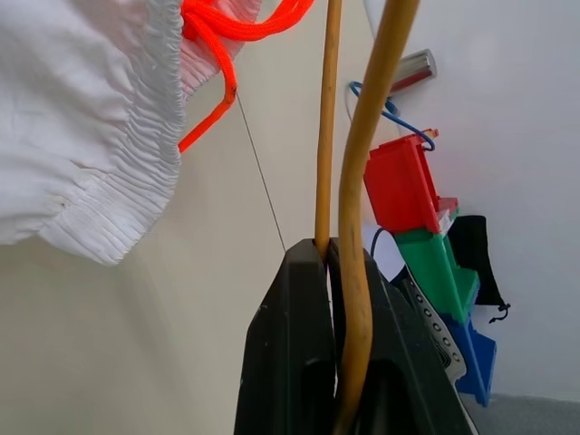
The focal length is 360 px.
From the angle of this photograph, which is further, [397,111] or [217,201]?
[397,111]

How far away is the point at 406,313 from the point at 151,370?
0.584ft

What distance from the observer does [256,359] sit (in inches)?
2.29

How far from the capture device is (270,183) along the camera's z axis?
0.315 meters

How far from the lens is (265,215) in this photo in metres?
0.303

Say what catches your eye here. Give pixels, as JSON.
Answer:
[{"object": "wire hanger", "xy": [348, 180]}]

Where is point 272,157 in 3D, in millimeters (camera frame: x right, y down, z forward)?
(-12, -56, 323)

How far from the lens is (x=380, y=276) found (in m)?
0.071

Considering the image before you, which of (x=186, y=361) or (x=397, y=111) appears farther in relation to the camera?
(x=397, y=111)

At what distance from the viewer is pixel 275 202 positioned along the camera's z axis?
0.316 meters

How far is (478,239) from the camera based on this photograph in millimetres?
569

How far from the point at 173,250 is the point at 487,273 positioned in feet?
1.727

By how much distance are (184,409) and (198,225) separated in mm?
113

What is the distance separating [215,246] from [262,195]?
0.072 meters

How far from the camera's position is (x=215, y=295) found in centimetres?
24.4

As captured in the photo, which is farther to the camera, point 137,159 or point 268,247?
point 268,247

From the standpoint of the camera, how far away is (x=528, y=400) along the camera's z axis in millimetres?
591

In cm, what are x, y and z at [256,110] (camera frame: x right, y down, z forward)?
(-2.5, -9.6, 31.7)
